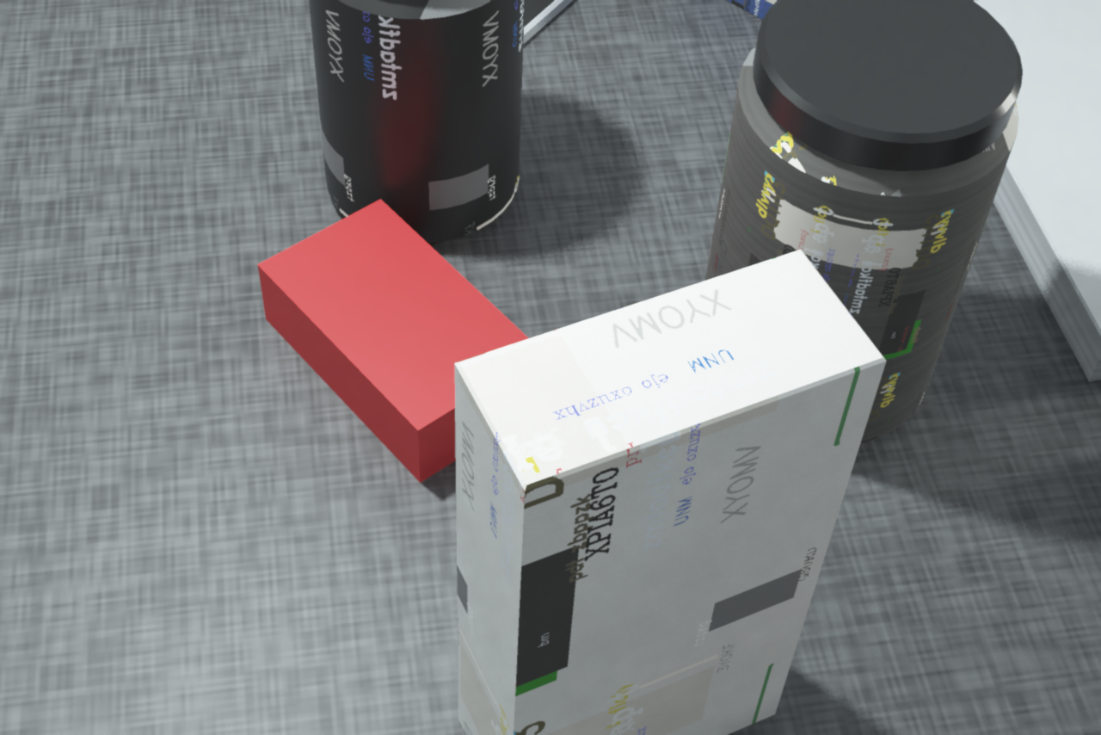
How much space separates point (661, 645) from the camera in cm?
43.2

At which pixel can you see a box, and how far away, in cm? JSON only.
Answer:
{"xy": [654, 505], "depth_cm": 37.4}

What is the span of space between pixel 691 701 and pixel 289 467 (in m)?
0.17

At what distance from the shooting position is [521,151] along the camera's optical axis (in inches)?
26.41

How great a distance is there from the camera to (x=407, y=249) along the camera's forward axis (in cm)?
59.0

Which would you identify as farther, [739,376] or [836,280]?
[836,280]

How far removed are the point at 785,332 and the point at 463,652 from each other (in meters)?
0.15

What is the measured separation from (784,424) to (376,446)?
0.23 metres

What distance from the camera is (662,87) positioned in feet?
2.30

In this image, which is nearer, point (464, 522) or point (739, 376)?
point (739, 376)

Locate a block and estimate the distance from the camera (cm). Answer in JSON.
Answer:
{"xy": [384, 328], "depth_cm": 56.5}

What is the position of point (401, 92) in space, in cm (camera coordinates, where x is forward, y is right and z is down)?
(56.7, -5.3, -9.8)

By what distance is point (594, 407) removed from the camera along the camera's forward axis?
35.8 centimetres

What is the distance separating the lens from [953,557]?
1.801 feet

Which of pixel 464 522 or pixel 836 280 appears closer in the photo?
pixel 464 522

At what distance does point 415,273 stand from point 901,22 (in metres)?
0.20

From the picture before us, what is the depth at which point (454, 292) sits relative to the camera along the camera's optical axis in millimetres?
577

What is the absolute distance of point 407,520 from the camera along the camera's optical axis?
550 mm

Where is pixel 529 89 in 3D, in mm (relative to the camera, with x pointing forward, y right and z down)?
(696, -9, -122)
